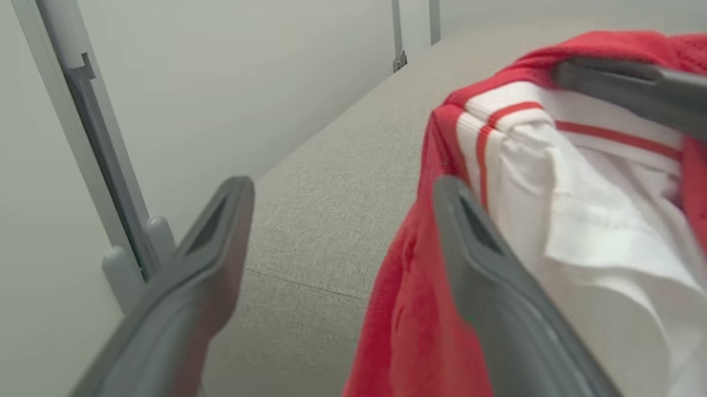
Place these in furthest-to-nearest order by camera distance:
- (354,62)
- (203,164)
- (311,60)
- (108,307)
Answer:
(354,62) → (311,60) → (203,164) → (108,307)

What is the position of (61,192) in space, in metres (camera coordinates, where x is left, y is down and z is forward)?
(0.370, -0.008, 0.594)

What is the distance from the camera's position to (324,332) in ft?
1.289

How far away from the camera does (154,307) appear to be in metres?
0.075

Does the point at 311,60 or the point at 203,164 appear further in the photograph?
the point at 311,60

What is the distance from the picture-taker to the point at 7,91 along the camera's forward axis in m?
0.515

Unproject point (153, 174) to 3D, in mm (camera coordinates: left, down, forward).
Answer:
(307, -38, 722)

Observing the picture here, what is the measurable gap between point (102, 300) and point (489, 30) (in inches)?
37.12

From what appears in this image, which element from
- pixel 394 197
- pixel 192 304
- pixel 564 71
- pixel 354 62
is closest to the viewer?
pixel 192 304

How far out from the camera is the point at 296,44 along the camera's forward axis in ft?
3.308

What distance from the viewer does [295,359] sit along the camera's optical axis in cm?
41.4

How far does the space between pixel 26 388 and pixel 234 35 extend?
61.5 cm

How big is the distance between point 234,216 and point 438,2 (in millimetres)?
1390

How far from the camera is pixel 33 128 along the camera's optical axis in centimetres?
55.1

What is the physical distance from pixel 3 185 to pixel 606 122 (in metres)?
0.614

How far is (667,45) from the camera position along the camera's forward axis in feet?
0.462

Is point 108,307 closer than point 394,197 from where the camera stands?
No

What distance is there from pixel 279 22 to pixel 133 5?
1.176 feet

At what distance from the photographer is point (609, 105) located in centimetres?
15.1

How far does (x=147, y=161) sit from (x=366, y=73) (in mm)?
792

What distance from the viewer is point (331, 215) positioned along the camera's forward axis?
0.451m

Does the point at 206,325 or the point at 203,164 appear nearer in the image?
the point at 206,325

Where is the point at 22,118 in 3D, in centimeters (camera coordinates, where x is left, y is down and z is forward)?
(38.7, -9.3, 53.7)
